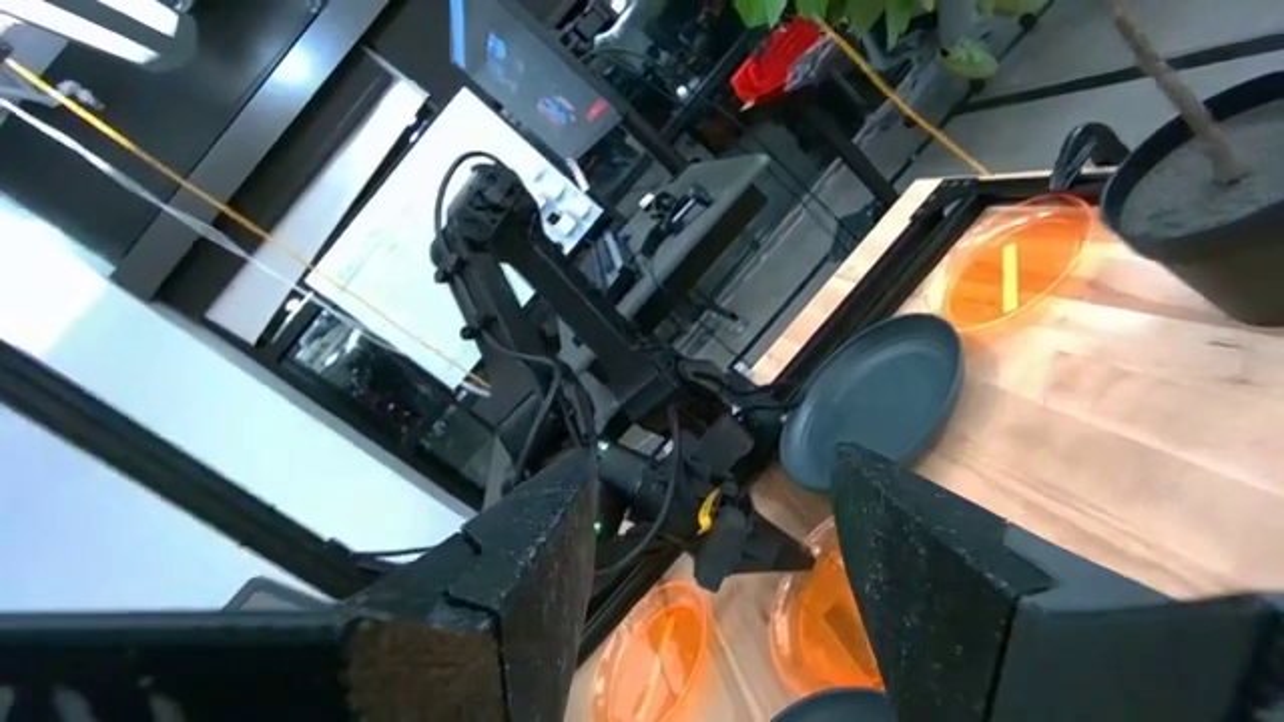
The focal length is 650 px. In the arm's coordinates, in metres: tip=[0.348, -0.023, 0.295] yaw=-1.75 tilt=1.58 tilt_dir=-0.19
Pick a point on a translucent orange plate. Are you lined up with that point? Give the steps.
Translucent orange plate: at (823, 652)
Where the gripper would land if lowered straight down: below the image
Offset right in the image ~ -0.150 m
Offset up in the image ~ 0.273 m
Image right, in the arm's axes = (cos(yaw), sin(yaw)) = (cos(-1.75), sin(-1.75)) = (-0.178, -0.984)
Image up, in the arm's axes = (-sin(yaw), cos(yaw)) = (0.984, -0.178)
Move = offset right * image right + offset up * image up = -0.150 * (-0.178, -0.984) + 0.273 * (0.984, -0.178) = (0.295, 0.099) m
New position = tip + move = (0.348, -0.023) + (0.295, 0.099) = (0.643, 0.076) m
Distance to move = sqrt(0.295**2 + 0.099**2) = 0.311 m
Lined up (within 0.02 m)? 0.311 >= 0.02, so no
